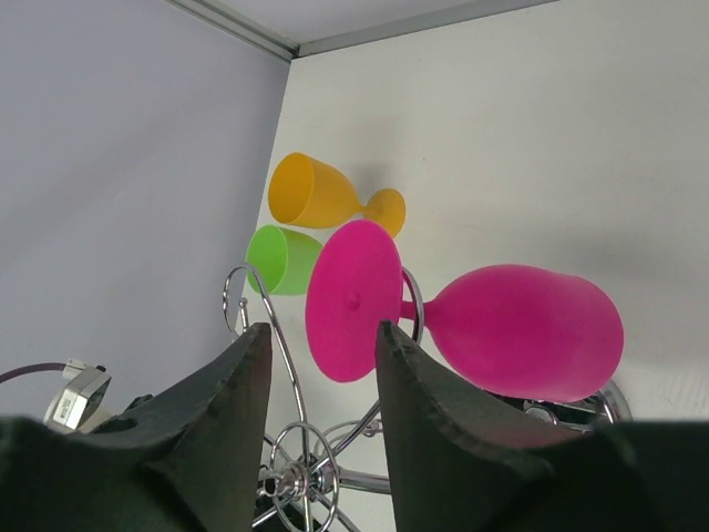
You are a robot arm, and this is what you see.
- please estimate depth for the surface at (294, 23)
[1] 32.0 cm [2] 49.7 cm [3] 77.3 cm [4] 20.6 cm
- 3
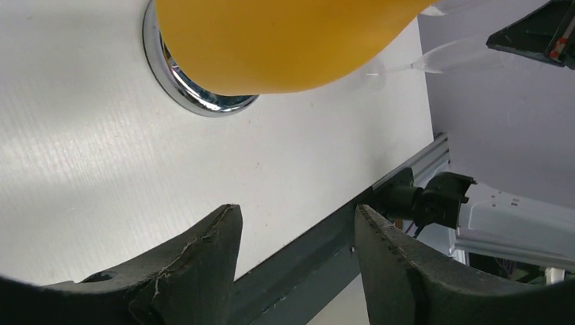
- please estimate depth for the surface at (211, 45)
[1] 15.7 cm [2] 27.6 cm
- 1
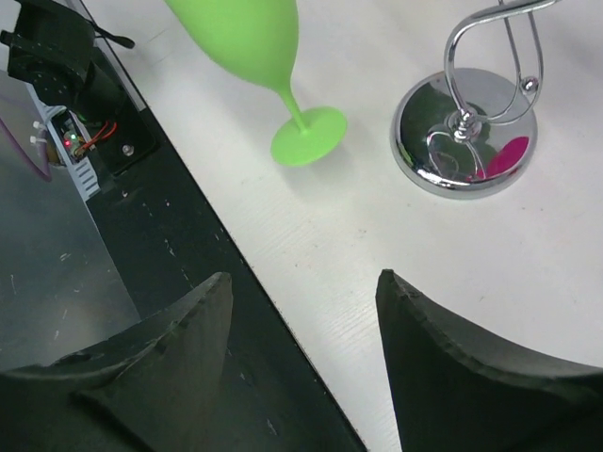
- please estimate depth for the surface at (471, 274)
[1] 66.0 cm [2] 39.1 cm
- 2
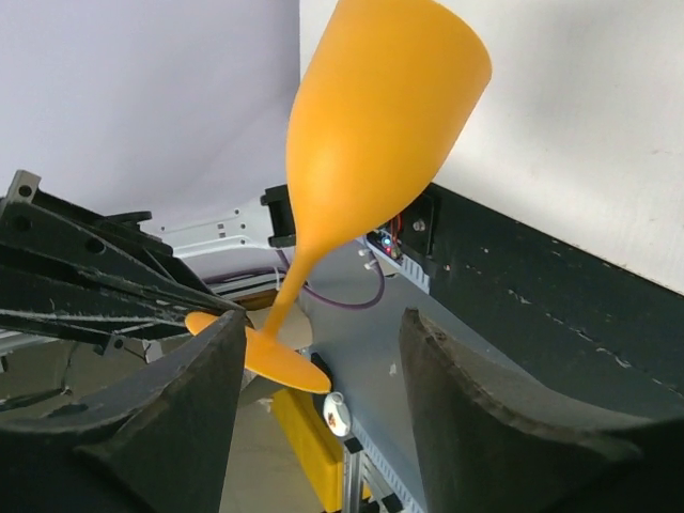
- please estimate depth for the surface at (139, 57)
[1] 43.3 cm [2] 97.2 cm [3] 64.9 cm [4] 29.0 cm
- 3
